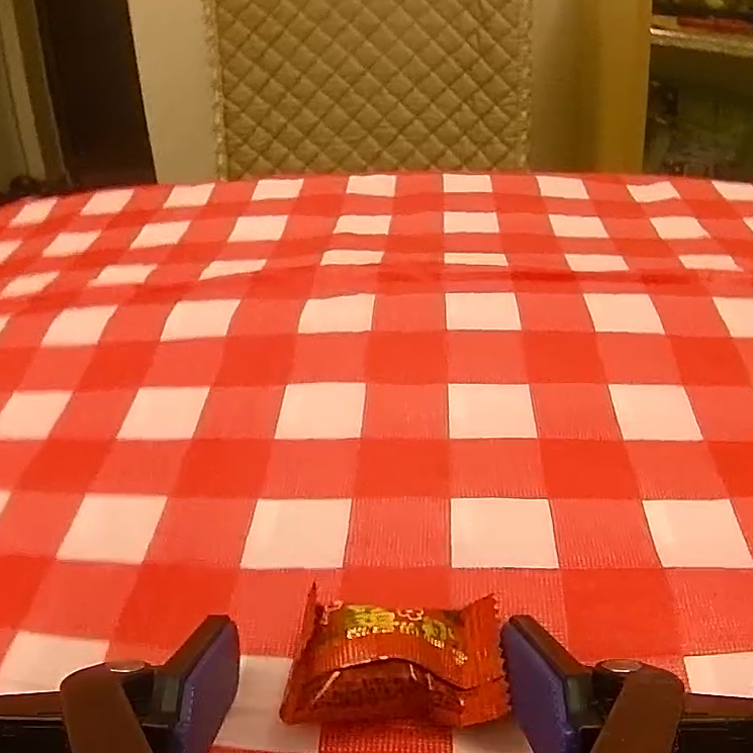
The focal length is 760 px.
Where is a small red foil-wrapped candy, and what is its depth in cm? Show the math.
Position in the image: (392, 663)
Edges: (394, 720), (397, 607)
Apparent size = sqrt((397 - 394)^2 + (720 - 607)^2) = 113 px
Physical size ≈ 2.4 cm
Depth = focal length * physical size / apparent size = 760 * 2.4 / 113 = 16.1 cm
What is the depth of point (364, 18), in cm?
85.6
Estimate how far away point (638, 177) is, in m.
0.417
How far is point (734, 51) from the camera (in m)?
0.681
